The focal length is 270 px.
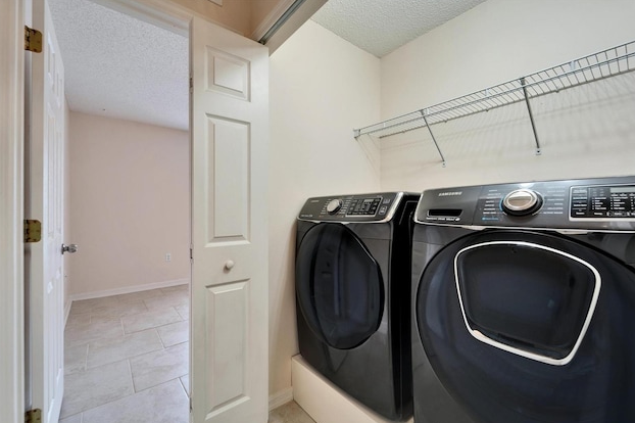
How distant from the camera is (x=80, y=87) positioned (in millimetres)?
2911

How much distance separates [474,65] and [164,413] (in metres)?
2.69

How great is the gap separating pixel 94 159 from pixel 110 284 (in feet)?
5.62

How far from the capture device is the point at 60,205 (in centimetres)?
160

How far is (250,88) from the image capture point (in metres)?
1.37

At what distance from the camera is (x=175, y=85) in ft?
9.42

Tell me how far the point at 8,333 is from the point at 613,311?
1713mm

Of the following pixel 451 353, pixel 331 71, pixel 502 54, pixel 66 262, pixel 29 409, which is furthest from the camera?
pixel 66 262

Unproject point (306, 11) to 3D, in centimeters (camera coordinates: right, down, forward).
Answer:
(-4, -83, 114)

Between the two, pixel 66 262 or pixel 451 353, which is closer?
pixel 451 353

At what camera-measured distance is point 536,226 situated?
26.9 inches

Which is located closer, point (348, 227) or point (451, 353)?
point (451, 353)

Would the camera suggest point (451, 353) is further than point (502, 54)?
No

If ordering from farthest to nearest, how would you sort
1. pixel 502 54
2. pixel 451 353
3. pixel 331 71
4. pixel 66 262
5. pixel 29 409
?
1. pixel 66 262
2. pixel 331 71
3. pixel 502 54
4. pixel 29 409
5. pixel 451 353

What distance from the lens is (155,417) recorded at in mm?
1552

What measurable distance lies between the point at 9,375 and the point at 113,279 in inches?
135

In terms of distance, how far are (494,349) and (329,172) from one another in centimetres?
129

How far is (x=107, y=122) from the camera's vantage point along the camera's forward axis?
12.5 feet

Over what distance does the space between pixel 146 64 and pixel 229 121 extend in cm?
185

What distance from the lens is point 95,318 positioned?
2.94 m

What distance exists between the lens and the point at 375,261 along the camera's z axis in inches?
44.3

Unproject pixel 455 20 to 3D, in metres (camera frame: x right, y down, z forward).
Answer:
(0.84, -1.15, 1.66)

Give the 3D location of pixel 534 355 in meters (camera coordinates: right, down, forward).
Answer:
(0.54, 0.35, 0.67)
